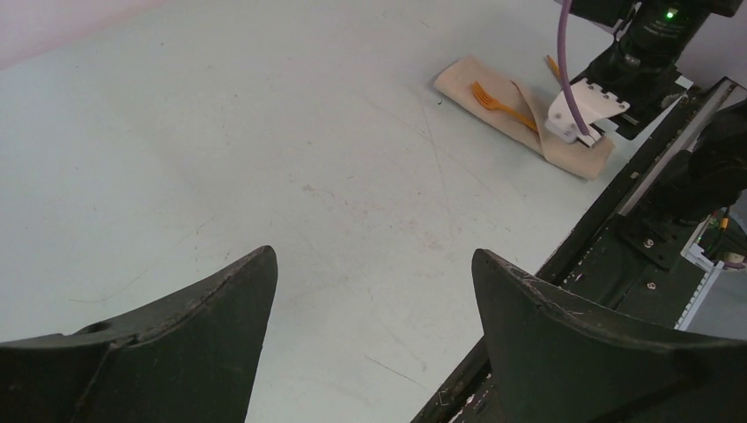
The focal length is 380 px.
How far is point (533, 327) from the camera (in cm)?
9.1
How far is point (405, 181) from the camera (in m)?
0.49
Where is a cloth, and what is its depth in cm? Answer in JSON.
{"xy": [580, 159], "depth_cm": 50.1}
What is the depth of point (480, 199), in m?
0.49
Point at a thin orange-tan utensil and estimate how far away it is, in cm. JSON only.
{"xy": [486, 100], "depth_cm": 54.0}
